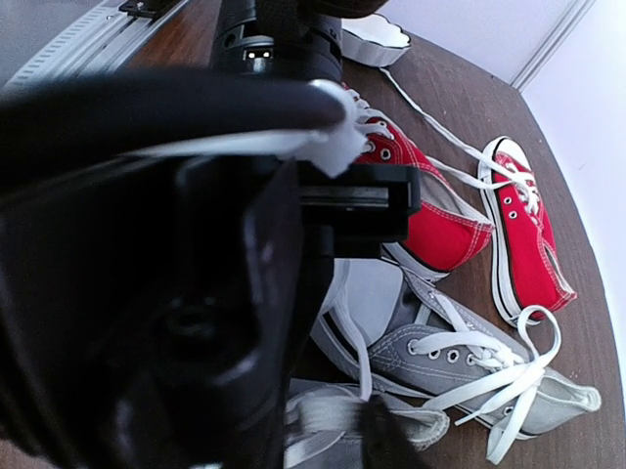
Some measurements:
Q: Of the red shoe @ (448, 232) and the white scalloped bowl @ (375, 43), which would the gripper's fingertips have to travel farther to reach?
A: The white scalloped bowl.
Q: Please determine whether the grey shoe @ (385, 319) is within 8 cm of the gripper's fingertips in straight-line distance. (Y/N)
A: N.
